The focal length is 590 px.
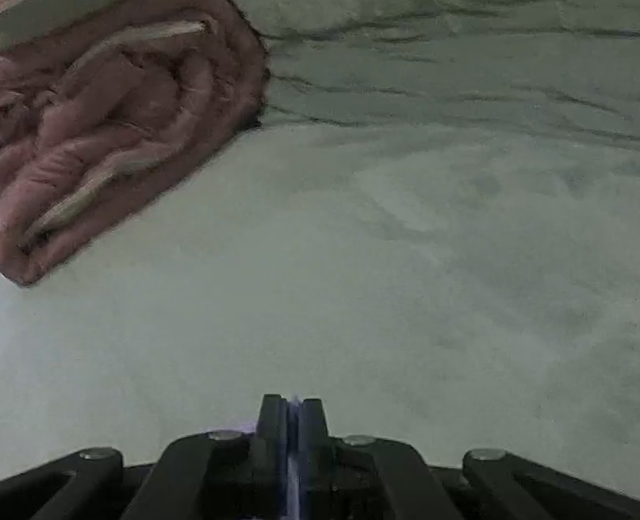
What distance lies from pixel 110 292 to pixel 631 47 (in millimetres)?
530

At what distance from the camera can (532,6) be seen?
1.478ft

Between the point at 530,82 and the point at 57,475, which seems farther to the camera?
the point at 530,82

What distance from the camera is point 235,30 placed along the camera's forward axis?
833 millimetres

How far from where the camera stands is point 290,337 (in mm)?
384

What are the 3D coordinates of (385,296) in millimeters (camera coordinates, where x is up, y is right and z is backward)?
(-23, 43, -379)

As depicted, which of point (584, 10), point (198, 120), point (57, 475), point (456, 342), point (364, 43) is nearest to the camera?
point (57, 475)

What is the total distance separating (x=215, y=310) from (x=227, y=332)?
1.58 inches

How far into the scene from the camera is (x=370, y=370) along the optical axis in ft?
1.068

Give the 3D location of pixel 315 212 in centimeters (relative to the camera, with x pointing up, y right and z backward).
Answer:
(4.2, -0.4, -52.6)

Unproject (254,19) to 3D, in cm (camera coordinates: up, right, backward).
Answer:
(35.4, -9.3, -81.4)

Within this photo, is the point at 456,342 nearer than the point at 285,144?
Yes

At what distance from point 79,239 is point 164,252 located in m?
0.211

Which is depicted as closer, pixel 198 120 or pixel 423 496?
pixel 423 496

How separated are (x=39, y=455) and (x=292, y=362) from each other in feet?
0.662

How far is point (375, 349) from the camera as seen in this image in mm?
340

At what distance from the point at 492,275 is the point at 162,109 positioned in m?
0.606

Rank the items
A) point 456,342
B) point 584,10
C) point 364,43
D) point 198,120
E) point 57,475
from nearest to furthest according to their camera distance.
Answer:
point 57,475, point 456,342, point 584,10, point 364,43, point 198,120

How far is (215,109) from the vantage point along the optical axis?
839 millimetres

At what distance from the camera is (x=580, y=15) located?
1.363 ft

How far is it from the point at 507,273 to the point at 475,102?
232 millimetres

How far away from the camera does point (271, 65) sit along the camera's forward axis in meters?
0.861

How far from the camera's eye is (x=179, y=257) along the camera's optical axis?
574 millimetres
